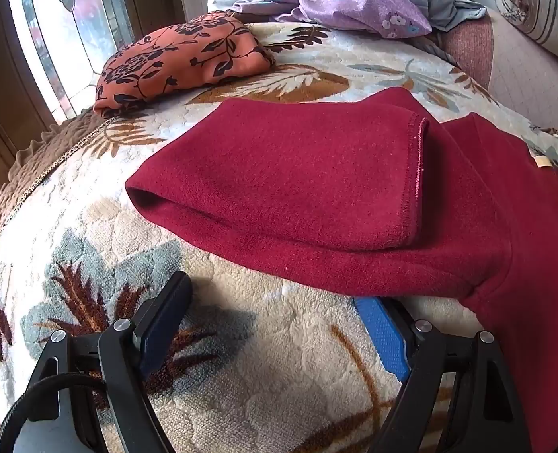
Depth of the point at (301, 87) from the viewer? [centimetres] Roughly 22.5 centimetres from the viewpoint.
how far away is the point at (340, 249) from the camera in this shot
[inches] 3.8 inches.
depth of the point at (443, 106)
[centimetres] Somewhere near 21.9 centimetres.
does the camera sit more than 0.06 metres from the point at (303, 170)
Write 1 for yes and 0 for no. 1
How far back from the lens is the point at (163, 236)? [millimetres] The point at (163, 236) sits about 129 millimetres away.
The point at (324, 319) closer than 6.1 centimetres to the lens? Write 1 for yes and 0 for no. 0
